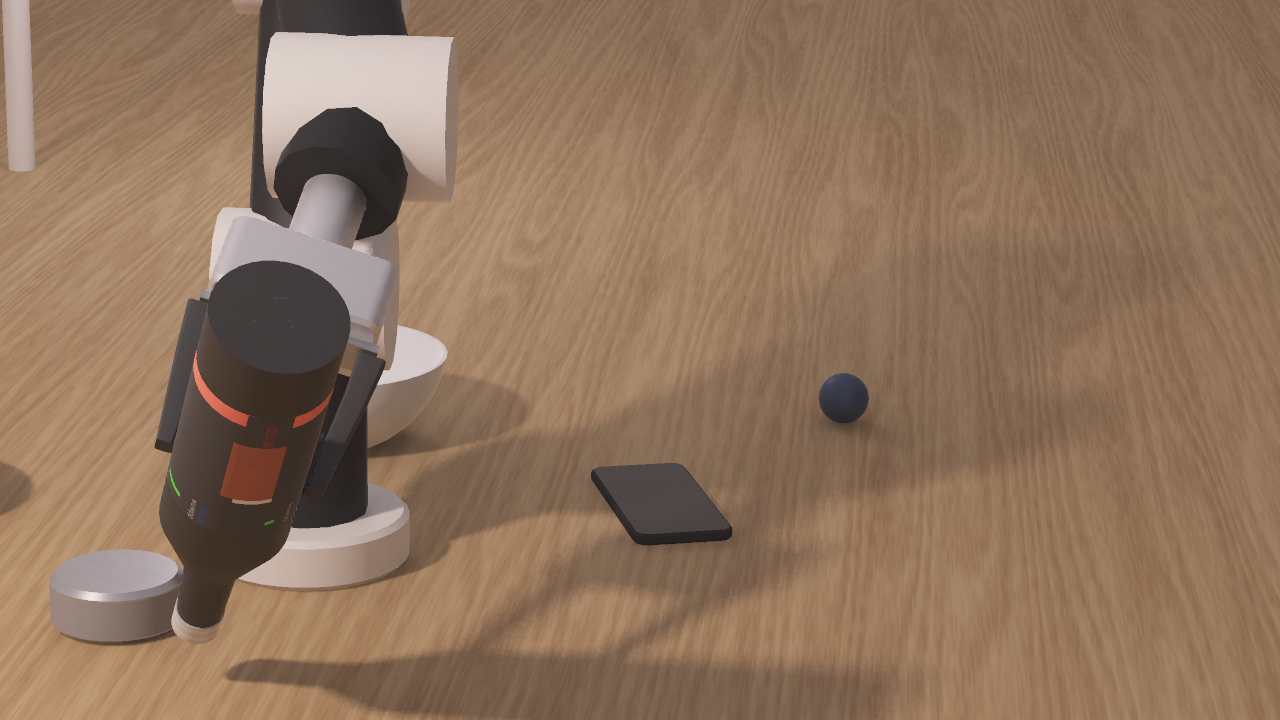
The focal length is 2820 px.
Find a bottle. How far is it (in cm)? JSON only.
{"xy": [248, 430], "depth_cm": 150.2}
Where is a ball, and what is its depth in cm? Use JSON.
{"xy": [843, 398], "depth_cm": 222.2}
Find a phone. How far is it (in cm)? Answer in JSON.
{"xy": [660, 504], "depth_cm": 202.8}
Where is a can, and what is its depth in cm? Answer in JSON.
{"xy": [114, 596], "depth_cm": 176.6}
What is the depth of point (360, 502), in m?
1.907
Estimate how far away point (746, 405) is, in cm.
228.2
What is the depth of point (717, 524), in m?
1.991
